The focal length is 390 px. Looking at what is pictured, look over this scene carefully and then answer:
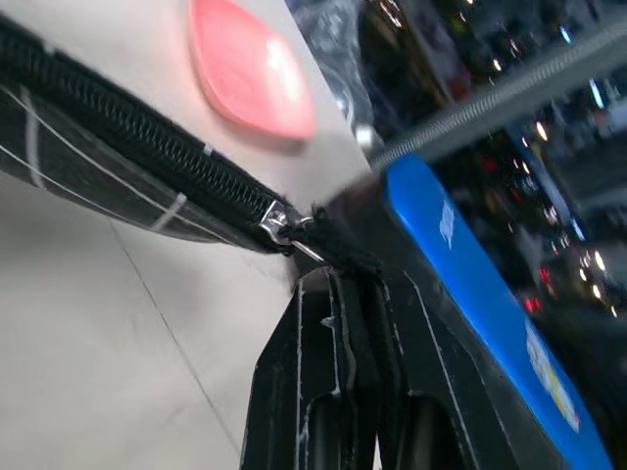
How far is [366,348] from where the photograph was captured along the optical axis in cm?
6.5

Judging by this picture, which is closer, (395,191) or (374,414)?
(374,414)

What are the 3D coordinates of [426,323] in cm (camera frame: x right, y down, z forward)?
(2.1, 1.5, 6.7)

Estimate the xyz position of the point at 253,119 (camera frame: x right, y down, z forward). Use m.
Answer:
(-0.052, -0.110, 0.366)

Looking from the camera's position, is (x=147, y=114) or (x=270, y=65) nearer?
(x=147, y=114)

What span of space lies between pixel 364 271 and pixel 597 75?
71.0 cm

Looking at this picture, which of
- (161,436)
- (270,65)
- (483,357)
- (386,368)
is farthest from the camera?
(270,65)

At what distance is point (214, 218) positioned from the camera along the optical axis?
0.255 feet

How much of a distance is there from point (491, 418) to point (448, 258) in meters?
0.257

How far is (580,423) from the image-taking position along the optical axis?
352 mm

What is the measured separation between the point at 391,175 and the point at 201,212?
0.251m

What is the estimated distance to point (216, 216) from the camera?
0.077 meters

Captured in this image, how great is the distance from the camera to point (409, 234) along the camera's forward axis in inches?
10.96

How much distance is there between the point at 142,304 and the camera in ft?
0.768

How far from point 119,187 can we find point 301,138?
0.380 m

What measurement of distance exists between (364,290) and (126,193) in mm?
52

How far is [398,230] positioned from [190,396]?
0.581 ft

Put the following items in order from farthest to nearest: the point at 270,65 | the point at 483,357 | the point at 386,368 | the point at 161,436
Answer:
the point at 270,65 → the point at 483,357 → the point at 161,436 → the point at 386,368

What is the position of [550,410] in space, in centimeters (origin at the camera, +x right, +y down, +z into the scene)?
(18.9, 13.7, 29.9)

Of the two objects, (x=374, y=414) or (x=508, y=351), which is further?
(x=508, y=351)

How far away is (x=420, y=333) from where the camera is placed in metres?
0.065

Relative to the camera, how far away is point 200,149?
0.073 meters

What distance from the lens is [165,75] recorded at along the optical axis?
1.044 ft
